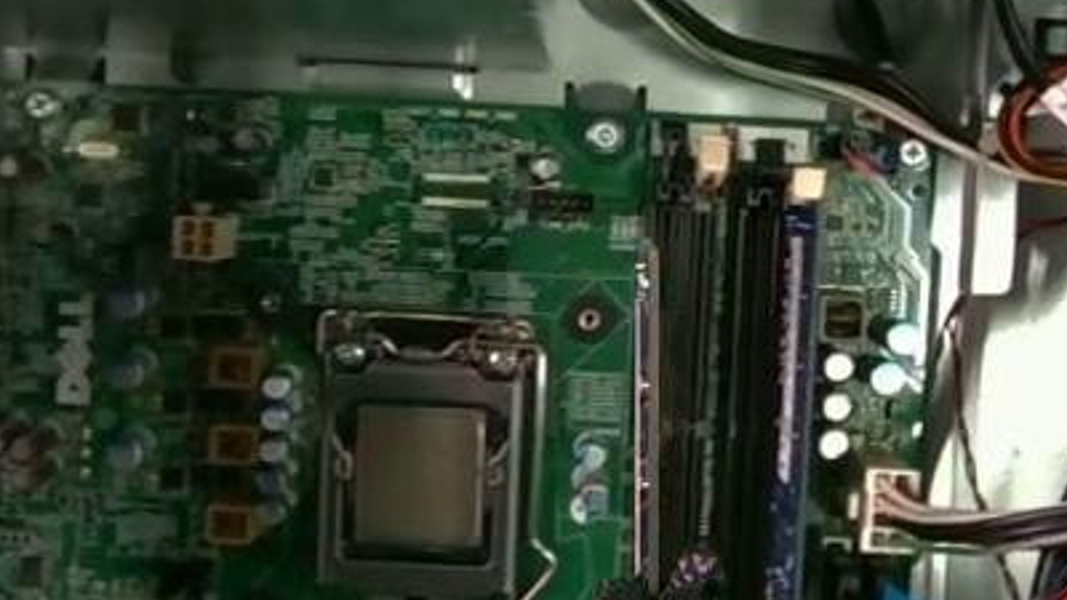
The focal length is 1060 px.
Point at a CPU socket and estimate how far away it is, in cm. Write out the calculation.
Position in the image: (436, 396)
Endpoints: (430, 316), (430, 598)
Apparent size = 598 - 316 = 282 px
Real size ≈ 6.6 cm
Distance = focal length · real size / apparent size = 1060 · 6.6 / 282 = 24.8 cm
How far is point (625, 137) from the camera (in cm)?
24.9
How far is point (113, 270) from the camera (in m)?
0.25
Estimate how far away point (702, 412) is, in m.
0.25
